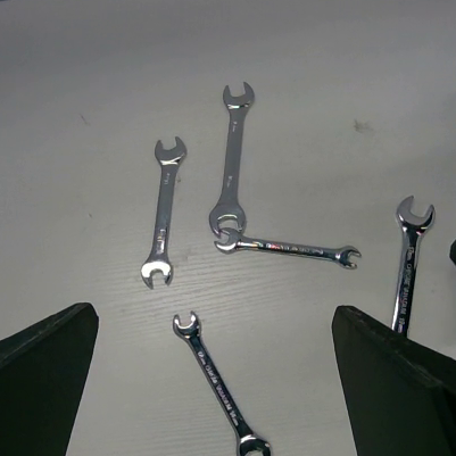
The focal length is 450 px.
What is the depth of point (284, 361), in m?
0.39
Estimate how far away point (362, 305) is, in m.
0.40
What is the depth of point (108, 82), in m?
0.49
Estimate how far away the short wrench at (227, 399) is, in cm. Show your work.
True size ≈ 12.2 cm
Edge pixels: (189, 322), (253, 451)
Apparent size = √((253 − 189)² + (451 − 322)²) = 144 px
Depth = focal length × true size / apparent size = 450 × 12.2 / 144 = 38.1 cm
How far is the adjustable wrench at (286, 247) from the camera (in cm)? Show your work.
True size ≈ 12.2 cm
Edge pixels: (227, 240), (356, 256)
Apparent size = √((356 − 227)² + (256 − 240)²) = 130 px
Depth = focal length × true size / apparent size = 450 × 12.2 / 130 = 42.2 cm
